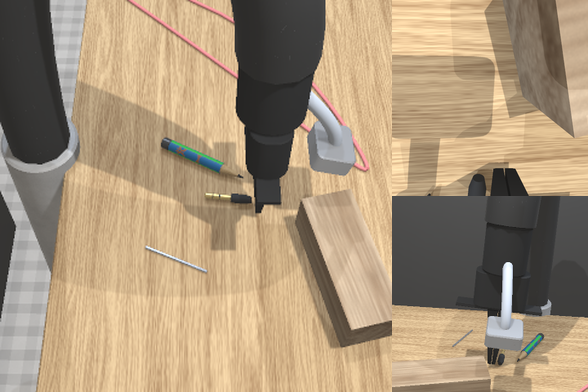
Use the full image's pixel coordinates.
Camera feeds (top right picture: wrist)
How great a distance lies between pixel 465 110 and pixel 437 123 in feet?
0.057

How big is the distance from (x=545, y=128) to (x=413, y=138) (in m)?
0.078

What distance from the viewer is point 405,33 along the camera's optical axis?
0.081 metres

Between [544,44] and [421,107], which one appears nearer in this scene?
[544,44]

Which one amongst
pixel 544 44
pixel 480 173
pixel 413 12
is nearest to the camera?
pixel 544 44

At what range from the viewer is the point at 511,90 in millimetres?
93

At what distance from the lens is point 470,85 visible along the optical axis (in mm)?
90

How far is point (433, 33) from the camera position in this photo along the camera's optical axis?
0.082 m

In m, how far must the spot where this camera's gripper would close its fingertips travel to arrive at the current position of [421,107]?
0.059

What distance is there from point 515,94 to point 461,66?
1.32 inches

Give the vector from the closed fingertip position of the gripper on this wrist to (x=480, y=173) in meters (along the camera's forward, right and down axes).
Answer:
(0.009, -0.014, 0.006)

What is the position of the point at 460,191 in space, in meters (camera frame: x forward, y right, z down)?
(0.105, -0.019, 0.059)

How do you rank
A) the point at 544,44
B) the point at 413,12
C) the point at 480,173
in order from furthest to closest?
the point at 480,173 > the point at 413,12 > the point at 544,44

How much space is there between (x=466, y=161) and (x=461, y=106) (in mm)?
35

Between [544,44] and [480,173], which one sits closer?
[544,44]

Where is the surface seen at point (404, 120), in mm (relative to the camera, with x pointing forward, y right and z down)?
(91, -48, 13)

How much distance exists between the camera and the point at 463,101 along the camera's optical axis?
0.092 metres

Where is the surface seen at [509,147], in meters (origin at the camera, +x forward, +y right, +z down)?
(0.101, 0.012, 0.030)

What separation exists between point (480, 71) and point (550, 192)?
0.302ft

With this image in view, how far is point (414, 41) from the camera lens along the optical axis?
8.2 cm

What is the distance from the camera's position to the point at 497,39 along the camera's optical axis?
0.086m

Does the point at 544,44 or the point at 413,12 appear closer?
the point at 544,44

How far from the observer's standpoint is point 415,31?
8.1cm

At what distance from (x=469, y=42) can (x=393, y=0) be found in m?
0.040

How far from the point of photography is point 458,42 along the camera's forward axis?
8.4 centimetres
